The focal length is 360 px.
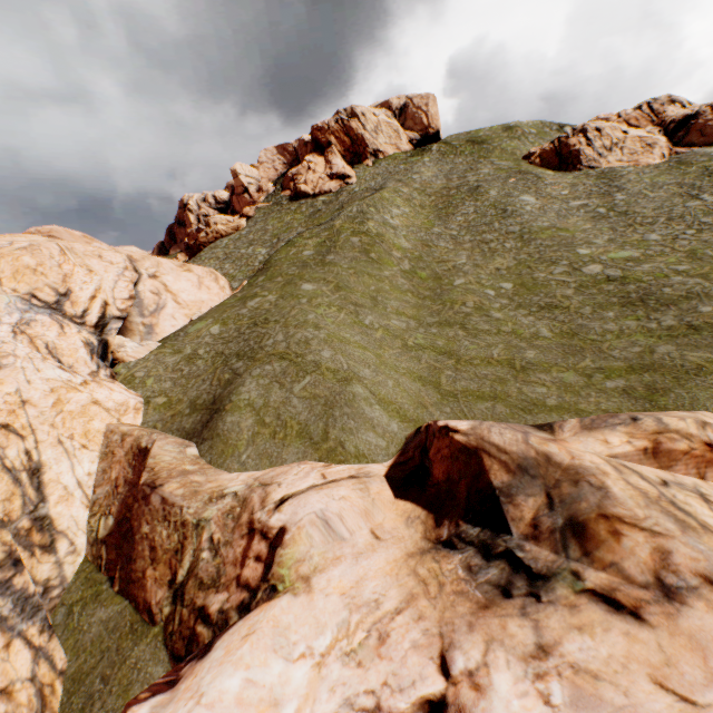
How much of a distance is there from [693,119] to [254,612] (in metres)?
64.9

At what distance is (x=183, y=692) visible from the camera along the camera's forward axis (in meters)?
6.49

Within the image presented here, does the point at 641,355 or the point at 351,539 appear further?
the point at 641,355

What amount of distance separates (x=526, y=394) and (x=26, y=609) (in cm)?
1898

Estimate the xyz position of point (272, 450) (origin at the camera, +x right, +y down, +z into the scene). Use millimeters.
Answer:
(-3346, 3744, 14180)

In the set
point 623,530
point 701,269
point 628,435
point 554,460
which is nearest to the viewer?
point 623,530

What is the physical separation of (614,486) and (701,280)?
19223mm

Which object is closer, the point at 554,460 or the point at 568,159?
the point at 554,460

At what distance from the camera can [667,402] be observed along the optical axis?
14.0 m

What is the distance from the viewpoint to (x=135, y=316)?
24625mm

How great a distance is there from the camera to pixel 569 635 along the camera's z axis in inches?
254

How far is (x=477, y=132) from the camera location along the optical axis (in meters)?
69.0

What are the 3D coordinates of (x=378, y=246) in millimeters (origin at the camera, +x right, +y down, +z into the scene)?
(1956, -9879, 32094)

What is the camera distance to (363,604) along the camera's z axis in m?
8.05

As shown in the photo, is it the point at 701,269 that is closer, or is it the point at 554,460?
the point at 554,460

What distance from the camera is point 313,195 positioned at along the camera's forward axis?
6353 cm

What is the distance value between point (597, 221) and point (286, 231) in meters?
40.6

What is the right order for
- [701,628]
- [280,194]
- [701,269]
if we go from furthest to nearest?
[280,194] > [701,269] > [701,628]

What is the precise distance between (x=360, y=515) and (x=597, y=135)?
191ft

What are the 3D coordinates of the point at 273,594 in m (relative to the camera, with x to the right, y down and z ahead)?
(-2.02, 5.80, 8.70)

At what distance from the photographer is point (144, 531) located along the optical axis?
11523 millimetres

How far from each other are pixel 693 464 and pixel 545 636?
7084 mm

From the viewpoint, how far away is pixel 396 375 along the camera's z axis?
17641mm
